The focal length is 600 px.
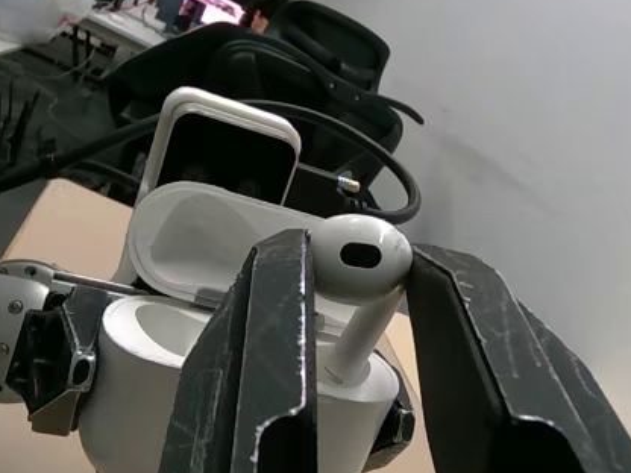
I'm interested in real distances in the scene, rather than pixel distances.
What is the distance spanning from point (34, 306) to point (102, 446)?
0.104 meters

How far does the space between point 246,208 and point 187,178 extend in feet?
0.076

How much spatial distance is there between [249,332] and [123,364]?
8.4cm

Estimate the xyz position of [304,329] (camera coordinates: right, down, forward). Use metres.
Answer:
(-0.001, 0.010, 0.067)

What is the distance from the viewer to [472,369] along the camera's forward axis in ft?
0.217

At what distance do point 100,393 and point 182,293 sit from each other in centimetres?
3.4

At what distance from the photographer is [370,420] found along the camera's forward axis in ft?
0.432

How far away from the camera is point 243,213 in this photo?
0.177 metres

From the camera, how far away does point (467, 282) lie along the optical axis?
7.8cm

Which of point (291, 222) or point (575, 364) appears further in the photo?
point (291, 222)

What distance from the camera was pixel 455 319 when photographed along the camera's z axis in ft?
0.240

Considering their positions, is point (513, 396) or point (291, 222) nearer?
point (513, 396)

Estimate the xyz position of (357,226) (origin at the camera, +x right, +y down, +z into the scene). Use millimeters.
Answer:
(7, -2, 99)

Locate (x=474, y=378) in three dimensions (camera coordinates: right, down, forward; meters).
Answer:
(0.017, 0.016, 0.066)

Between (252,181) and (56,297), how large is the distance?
10.4cm

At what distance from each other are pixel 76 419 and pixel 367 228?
0.113m

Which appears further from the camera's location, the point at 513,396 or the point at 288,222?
the point at 288,222

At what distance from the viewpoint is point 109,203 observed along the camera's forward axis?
0.659 m

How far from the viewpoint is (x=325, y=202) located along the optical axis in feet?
0.676

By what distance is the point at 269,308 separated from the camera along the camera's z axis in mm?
71

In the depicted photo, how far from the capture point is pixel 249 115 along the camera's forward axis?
0.184 m
